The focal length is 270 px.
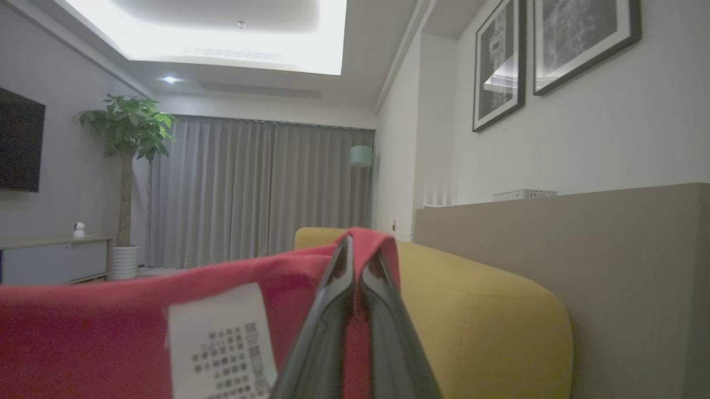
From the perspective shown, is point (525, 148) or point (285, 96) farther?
point (285, 96)

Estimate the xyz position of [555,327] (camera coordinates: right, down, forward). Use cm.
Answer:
(43.2, 22.9, 57.7)

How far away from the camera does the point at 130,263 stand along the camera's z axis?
286.3 cm

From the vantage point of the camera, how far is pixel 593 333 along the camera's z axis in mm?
566

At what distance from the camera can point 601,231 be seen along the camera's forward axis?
0.568 m

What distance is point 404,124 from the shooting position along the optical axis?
7.426 feet

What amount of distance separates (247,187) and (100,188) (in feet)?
4.997

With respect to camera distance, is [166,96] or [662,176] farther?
[166,96]

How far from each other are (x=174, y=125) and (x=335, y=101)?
2.202 m

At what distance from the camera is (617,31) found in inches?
29.82

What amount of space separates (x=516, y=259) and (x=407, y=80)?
1898 millimetres

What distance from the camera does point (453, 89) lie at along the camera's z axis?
6.352 ft

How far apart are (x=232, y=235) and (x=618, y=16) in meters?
3.892

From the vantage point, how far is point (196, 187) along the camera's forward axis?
11.980ft

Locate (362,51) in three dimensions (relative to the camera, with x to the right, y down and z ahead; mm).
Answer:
(68, -1612, 2558)

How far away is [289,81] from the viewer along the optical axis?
10.612 ft

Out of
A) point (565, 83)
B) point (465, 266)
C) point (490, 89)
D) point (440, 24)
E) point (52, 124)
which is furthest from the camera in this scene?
point (52, 124)

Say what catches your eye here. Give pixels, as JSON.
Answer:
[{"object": "white care label", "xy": [221, 343]}]
